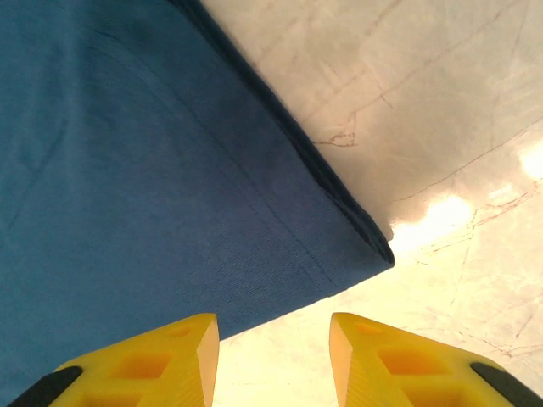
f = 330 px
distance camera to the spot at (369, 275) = 118mm.
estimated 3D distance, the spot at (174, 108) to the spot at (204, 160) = 21mm.
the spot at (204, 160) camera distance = 121mm.
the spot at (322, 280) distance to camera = 126mm.
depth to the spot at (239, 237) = 132mm.
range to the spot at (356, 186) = 110mm.
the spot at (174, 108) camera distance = 113mm.
